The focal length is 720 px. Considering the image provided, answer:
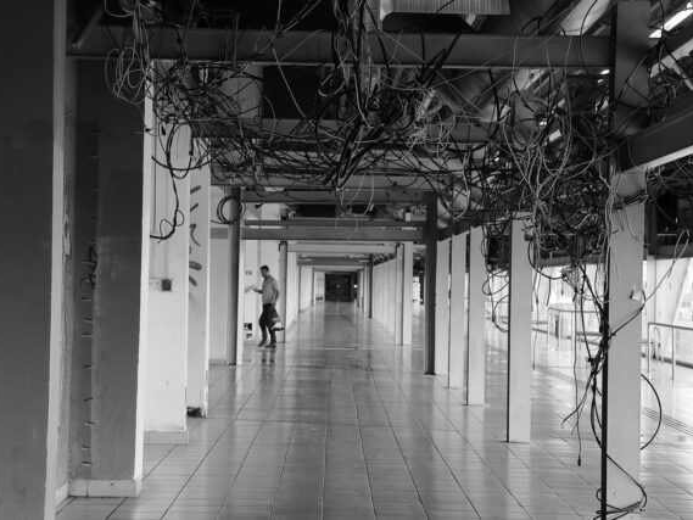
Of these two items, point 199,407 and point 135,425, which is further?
point 199,407

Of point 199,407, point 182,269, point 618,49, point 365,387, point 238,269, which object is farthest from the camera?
point 238,269

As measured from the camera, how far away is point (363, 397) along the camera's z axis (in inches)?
335

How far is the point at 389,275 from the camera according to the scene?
65.1 ft

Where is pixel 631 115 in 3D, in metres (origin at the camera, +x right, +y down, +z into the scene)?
(1.45, -0.74, 3.66)

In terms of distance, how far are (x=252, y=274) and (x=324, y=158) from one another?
9762mm

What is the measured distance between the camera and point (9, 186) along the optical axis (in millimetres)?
3227

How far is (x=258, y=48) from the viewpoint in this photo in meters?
3.61

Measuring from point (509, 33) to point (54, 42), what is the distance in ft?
7.84

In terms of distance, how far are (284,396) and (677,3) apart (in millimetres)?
5794

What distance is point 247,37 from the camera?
12.0 ft

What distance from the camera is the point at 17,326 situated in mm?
3203

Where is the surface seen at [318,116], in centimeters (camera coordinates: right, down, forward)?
(-15, -78, 390)

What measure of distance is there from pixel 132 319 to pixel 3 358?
3.91ft

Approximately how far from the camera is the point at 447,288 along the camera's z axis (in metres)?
10.7

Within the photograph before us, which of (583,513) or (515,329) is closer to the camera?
(583,513)

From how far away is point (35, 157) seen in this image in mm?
3237

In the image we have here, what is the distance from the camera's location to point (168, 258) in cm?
588

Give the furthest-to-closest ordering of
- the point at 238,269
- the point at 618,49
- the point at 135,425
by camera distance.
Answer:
the point at 238,269
the point at 135,425
the point at 618,49

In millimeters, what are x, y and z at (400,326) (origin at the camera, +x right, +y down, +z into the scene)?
(1156, 1448, 15482)

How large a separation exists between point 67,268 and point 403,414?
421 centimetres

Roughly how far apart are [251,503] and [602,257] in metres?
2.53

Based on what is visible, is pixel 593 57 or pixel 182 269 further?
pixel 182 269
